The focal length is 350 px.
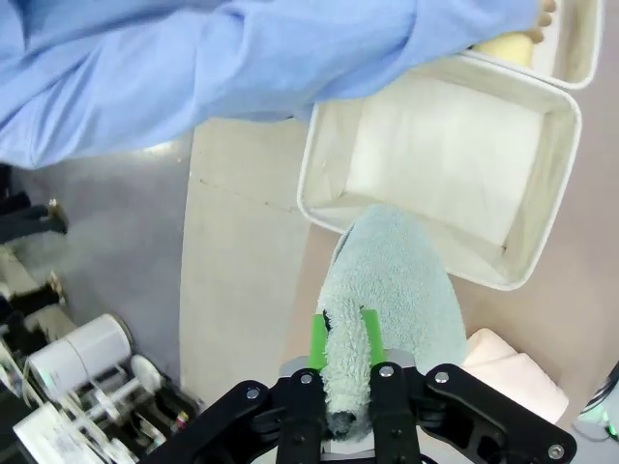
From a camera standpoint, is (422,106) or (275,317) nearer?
(422,106)

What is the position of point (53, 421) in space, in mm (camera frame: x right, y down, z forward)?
(-1787, 1311, 1738)

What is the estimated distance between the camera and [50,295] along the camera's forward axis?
2.883 meters

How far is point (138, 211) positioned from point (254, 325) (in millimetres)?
1046

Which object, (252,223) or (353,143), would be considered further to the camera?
(252,223)

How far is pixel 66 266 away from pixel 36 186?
2.971ft

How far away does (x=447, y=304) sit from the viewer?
0.212 meters

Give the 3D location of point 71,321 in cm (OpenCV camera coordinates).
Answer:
(-254.4, 92.3, 308.8)

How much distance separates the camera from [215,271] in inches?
74.74

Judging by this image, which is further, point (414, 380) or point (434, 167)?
point (434, 167)

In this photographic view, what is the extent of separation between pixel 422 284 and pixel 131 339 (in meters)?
2.946

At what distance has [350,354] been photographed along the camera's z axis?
0.120 meters

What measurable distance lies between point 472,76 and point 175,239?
1.913 meters

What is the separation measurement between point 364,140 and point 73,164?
107.01 inches

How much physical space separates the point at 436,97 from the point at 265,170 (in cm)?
122.1

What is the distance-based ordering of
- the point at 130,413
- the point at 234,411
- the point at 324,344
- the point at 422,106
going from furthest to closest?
the point at 130,413 → the point at 422,106 → the point at 324,344 → the point at 234,411

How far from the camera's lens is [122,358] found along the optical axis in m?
2.503

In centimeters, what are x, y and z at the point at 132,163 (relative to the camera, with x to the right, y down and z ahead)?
(-110.3, -45.3, 199.4)

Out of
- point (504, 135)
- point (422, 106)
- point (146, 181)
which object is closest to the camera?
point (504, 135)

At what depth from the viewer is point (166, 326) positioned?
226.2 cm

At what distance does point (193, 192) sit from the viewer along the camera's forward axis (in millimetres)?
1819

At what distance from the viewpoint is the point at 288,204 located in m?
1.590

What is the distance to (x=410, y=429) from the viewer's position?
7.8 centimetres
